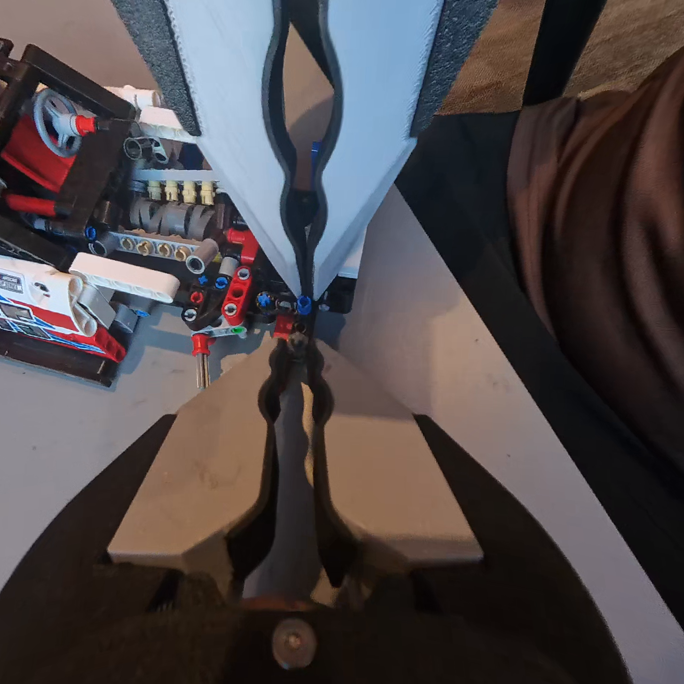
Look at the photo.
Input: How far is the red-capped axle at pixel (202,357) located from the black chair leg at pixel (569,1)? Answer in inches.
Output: 16.6 inches
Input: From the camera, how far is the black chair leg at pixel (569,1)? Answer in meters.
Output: 0.361 meters
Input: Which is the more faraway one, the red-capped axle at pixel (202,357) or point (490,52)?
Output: point (490,52)
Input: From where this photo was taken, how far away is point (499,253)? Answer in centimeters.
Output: 29.4 centimeters
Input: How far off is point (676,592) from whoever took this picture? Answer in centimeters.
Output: 21.2 centimeters
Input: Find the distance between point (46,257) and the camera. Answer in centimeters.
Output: 12.7 centimeters
